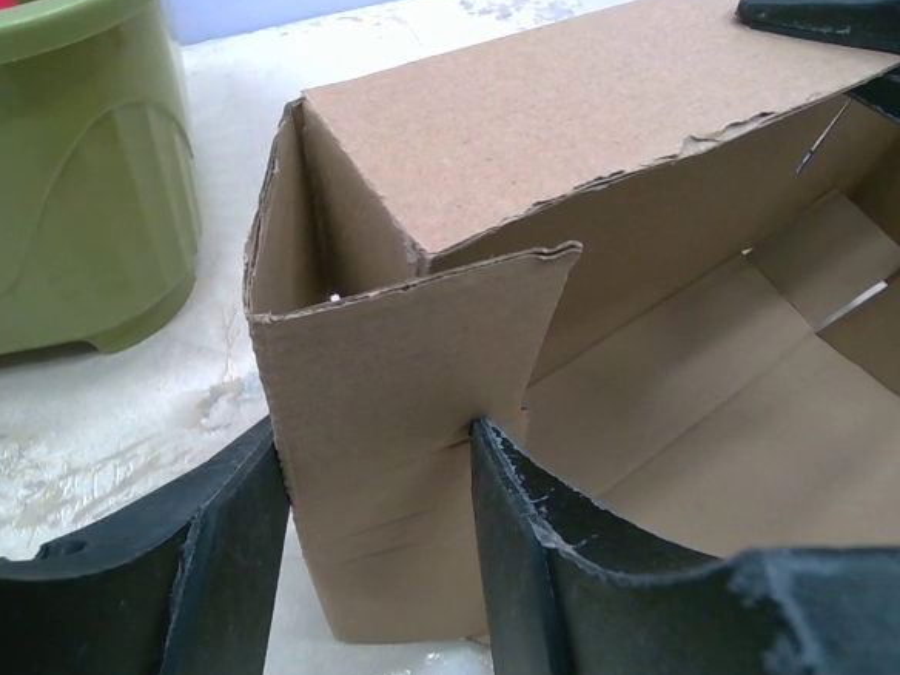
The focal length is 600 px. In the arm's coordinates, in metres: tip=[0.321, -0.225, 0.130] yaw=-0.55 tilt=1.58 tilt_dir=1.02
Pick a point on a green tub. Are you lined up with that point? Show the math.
Green tub: pixel (56, 207)
Spot straight below the gripper: (383, 430)
Gap right in the image ≈ -0.125 m
Gap up in the image ≈ 0.102 m
Image right, in the arm's axes = (cos(yaw), sin(yaw)) = (cos(-0.55), sin(-0.55)) = (0.853, -0.523)
Image up, in the arm's axes = (-sin(yaw), cos(yaw)) = (0.523, 0.853)
Move = gap right × image right + gap up × image up = -0.125 × (0.853, -0.523) + 0.102 × (0.523, 0.853) = (-0.053, 0.152) m
New position = tip + move = (0.321, -0.225) + (-0.053, 0.152) = (0.268, -0.073) m
Length of the move = √((-0.053)² + 0.152²) = 0.161 m
Lined up (within 0.02 m)? 0.161 ≥ 0.02, so no
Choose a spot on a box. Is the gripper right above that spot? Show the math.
Box: pixel (692, 373)
Spot straight below the gripper: (383, 430)
Gap right in the image ≈ 0.148 m
Gap up in the image ≈ 0.100 m
Image right, in the arm's axes = (cos(yaw), sin(yaw)) = (cos(-0.55), sin(-0.55)) = (0.853, -0.523)
Image up, in the arm's axes = (-sin(yaw), cos(yaw)) = (0.523, 0.853)
Move = gap right × image right + gap up × image up = 0.148 × (0.853, -0.523) + 0.100 × (0.523, 0.853) = (0.179, 0.008) m
New position = tip + move = (0.321, -0.225) + (0.179, 0.008) = (0.500, -0.217) m
Length of the move = √(0.179² + 0.008²) = 0.179 m
Lined up (within 0.02 m)? 0.179 ≥ 0.02, so no
